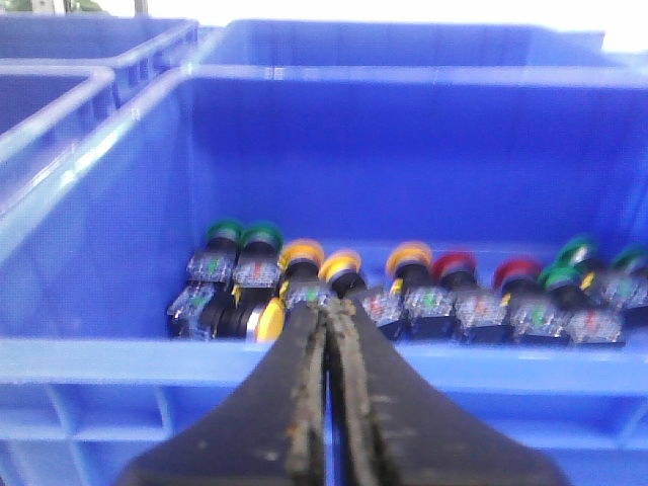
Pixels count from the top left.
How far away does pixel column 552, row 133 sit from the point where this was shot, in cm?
Pixel column 552, row 133 sits about 42.6 cm away.

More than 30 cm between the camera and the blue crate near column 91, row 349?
Nope.

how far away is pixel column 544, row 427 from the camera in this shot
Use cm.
Maybe 15.5 cm.

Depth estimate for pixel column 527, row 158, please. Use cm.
Depth: 43.7 cm.

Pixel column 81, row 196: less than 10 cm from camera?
Nope.

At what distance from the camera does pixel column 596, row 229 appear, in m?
About 0.472 m.

